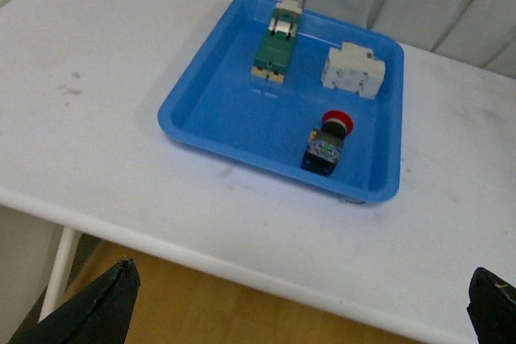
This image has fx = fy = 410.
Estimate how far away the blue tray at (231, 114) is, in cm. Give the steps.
Real size ≈ 25.8 cm
Edges: (194, 58), (402, 129)
Size in pixels = √((402 - 194)² + (129 - 58)²) = 220 px
Depth = focal length · real size / size in pixels = 410 · 25.8 / 220 = 48.1 cm
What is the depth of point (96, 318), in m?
0.080
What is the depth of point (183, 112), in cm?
44.7
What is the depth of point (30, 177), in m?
0.379
